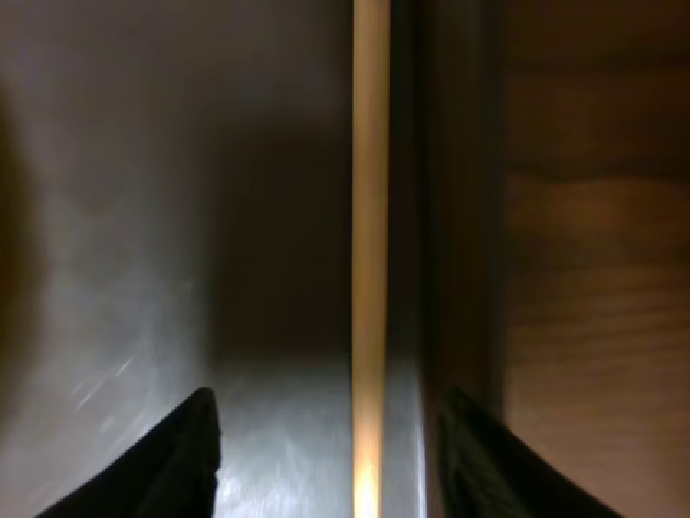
- Is the camera more than 0.1 meters away from the spot at pixel <189, 468>?
A. No B. Yes
- A
- Please tell me the depth of the spot at pixel <331, 491> as seen from the camera.
A. 0.116 meters B. 0.168 meters
- A
- From where this photo was taken, how far away is the spot at pixel <657, 317>?
A. 0.071 meters B. 0.122 meters C. 0.210 meters
- B
- Estimate the distance between the camera and the spot at pixel <130, 278>.
A. 0.171 meters B. 0.107 meters
- B
- Can you tell how far the spot at pixel <201, 382> is from the camera?
A. 0.160 meters B. 0.231 meters C. 0.111 meters D. 0.077 meters
- C
